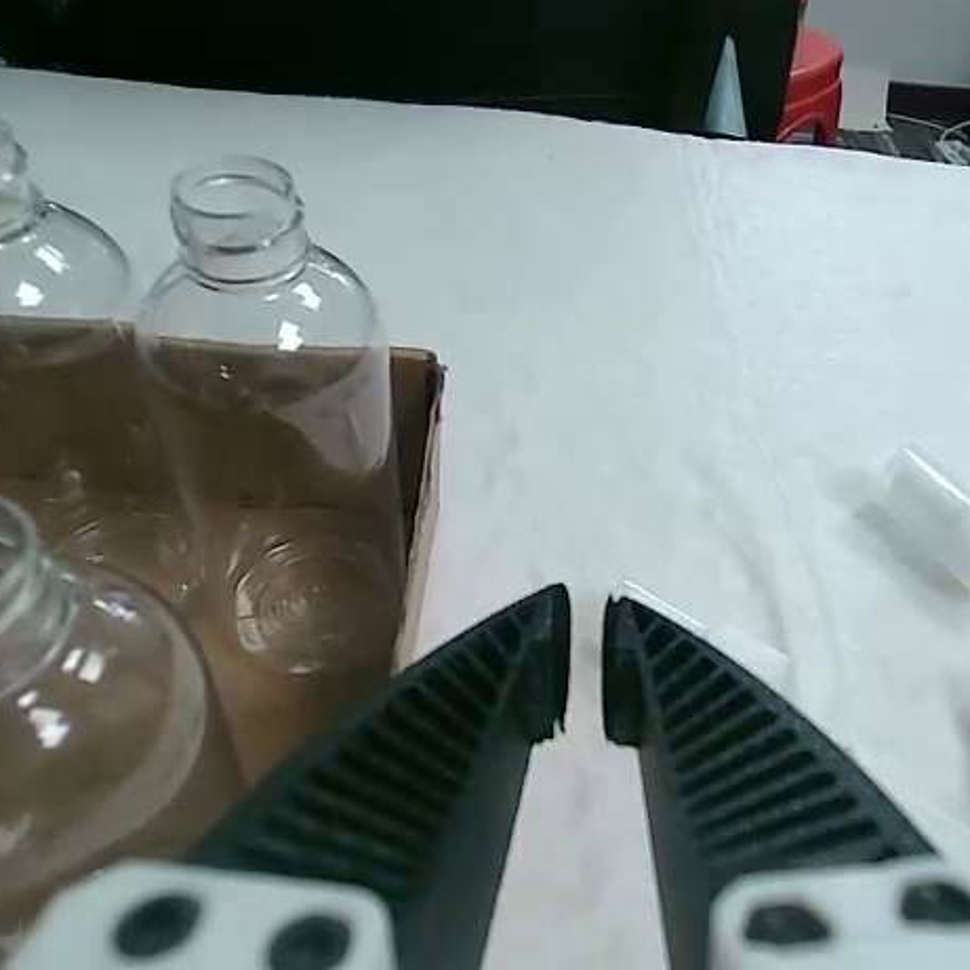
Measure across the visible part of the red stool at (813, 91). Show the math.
True size ≈ 13.1 cm
Endpoints: (808, 127), (822, 33)
Size in pixels = √((822 - 808)² + (127 - 33)²) = 95 px
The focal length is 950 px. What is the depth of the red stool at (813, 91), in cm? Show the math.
Depth = focal length · true size / size in pixels = 950 · 13.1 / 95 = 131.0 cm
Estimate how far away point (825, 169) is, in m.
0.40
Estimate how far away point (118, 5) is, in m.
0.51
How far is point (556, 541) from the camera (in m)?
0.25
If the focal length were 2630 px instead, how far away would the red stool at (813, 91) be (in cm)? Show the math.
Depth = focal length · true size / size in pixels = 2630 · 13.1 / 95 = 362.7 cm
